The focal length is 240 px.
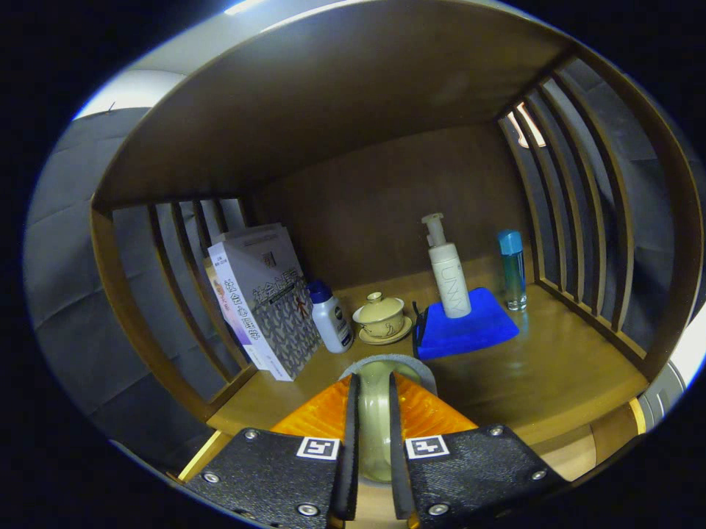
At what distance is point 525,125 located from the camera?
0.207 m

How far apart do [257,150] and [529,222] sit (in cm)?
44.8

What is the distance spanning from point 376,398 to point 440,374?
0.179 m

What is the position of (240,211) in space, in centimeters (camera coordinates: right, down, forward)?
(-23.1, -12.7, 44.8)

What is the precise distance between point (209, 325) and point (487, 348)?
1.303ft

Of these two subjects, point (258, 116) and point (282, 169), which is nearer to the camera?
point (258, 116)

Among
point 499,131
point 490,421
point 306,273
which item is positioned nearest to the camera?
point 490,421

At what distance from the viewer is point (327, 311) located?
34.2 centimetres

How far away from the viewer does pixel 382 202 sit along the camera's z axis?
1.326 ft

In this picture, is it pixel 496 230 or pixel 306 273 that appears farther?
pixel 306 273

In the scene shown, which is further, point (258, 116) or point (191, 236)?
point (191, 236)

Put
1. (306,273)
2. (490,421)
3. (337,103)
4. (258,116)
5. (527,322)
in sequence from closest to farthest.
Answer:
1. (490,421)
2. (258,116)
3. (337,103)
4. (527,322)
5. (306,273)

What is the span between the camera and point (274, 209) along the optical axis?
0.459m

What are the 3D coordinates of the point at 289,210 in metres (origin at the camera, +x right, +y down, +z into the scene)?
(-0.126, -0.122, 0.452)

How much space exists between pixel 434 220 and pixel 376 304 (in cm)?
16.6

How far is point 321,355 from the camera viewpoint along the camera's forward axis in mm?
365

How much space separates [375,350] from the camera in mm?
341

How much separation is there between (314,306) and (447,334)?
19.5 centimetres

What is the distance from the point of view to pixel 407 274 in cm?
42.6

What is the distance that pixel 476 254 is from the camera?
385mm

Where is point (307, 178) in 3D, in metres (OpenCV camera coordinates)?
(-0.089, -0.188, 0.425)

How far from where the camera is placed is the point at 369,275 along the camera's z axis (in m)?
0.444

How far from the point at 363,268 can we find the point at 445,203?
198mm
